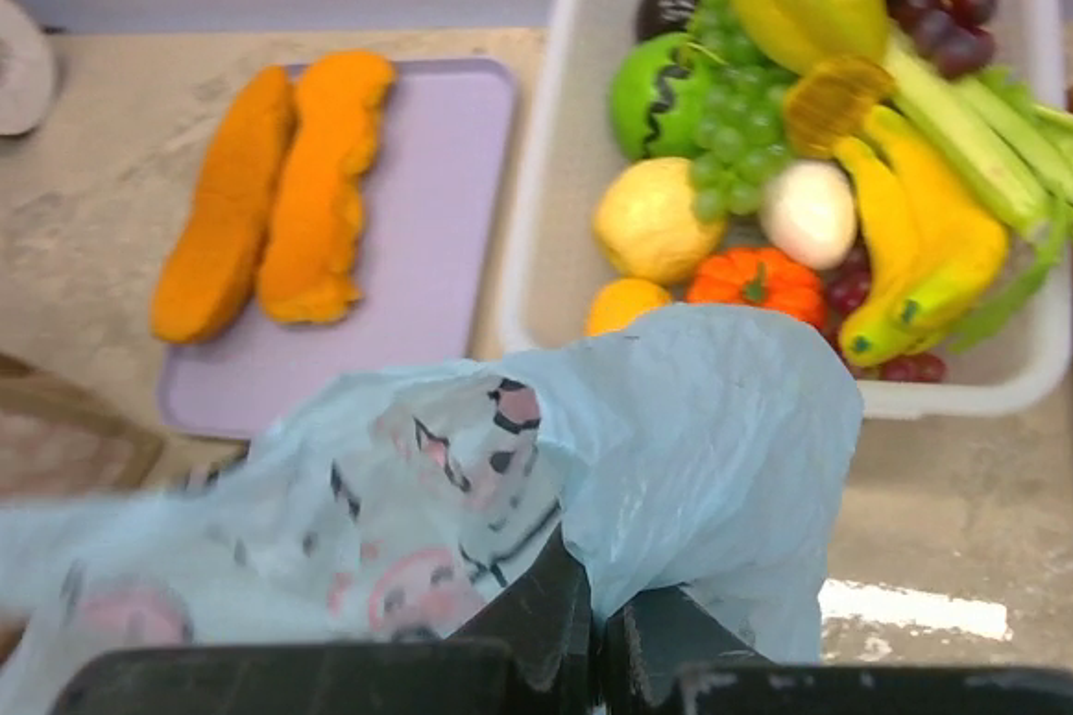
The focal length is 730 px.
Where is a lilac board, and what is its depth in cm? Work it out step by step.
Position in the image: (433, 183)
Endpoints: (246, 438), (514, 106)
Apparent span = sqrt((514 - 246)^2 + (438 - 106)^2) = 427 px
Physical span ≈ 30.0 cm
Distance from the camera = focal length * physical span / apparent span = 730 * 30.0 / 427 = 51.3 cm
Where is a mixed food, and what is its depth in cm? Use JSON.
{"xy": [843, 170], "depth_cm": 40.6}
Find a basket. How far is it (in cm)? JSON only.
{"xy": [556, 268], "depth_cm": 39.6}
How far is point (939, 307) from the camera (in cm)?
28.4
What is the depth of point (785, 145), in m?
0.390
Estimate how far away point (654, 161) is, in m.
0.414
